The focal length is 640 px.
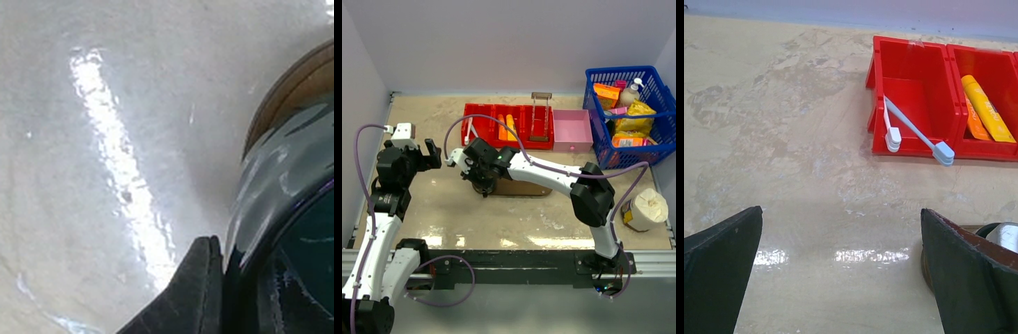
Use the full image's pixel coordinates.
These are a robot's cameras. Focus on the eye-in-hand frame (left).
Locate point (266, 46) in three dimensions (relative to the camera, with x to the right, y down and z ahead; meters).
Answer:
(0.034, -0.041, 0.217)

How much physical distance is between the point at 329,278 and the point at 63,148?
10.4 cm

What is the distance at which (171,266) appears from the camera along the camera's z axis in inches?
9.58

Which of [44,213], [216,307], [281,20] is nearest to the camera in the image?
[216,307]

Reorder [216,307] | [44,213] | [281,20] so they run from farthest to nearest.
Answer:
[44,213]
[281,20]
[216,307]

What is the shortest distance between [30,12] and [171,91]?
0.054m

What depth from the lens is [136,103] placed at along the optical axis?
0.747ft

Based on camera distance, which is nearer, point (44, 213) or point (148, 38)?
point (148, 38)

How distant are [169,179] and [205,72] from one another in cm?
4.1

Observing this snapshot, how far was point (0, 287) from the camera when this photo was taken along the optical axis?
25.4 centimetres

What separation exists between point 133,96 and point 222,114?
32mm

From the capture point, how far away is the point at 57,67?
8.96 inches

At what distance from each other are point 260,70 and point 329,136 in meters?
0.081

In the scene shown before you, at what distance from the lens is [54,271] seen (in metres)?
0.249

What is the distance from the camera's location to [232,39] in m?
0.218

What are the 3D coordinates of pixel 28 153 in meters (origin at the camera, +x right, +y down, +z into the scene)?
(-0.049, -0.005, 0.238)

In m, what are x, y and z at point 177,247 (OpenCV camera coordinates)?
(0.004, 0.030, 0.241)

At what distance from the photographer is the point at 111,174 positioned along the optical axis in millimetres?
236

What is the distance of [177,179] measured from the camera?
0.767 ft

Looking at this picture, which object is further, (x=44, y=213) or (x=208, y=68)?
(x=44, y=213)

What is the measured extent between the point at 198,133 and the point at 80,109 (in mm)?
42

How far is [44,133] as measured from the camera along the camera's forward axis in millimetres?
235
